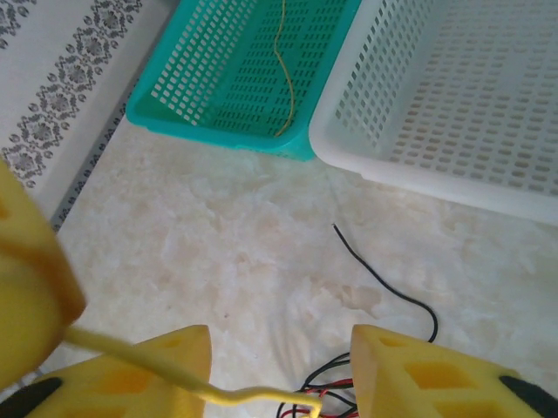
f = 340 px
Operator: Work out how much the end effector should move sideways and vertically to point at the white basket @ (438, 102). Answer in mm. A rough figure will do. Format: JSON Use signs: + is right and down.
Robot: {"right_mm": 170, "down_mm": -21}
